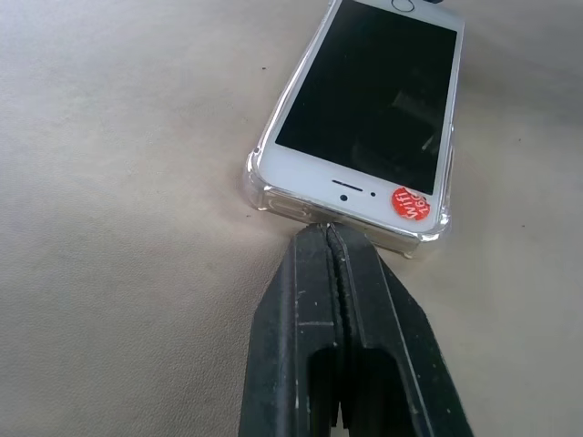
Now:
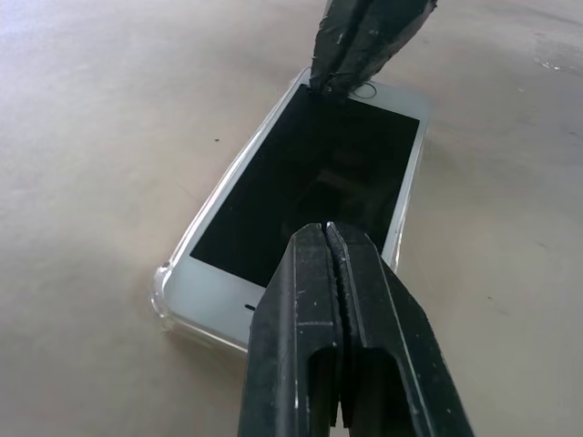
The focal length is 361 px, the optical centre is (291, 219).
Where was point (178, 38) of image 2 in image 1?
out of view
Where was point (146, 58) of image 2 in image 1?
out of view
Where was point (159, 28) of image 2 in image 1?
out of view
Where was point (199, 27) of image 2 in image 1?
out of view
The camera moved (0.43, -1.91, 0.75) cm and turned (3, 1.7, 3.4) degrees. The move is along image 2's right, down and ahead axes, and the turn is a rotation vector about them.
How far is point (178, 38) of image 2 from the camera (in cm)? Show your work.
Match in image 1: out of view, so can't triangulate
Depth by eye ≈ 17.2 cm
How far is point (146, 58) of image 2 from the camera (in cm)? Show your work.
Match in image 1: out of view, so can't triangulate
Depth by eye ≈ 16.0 cm
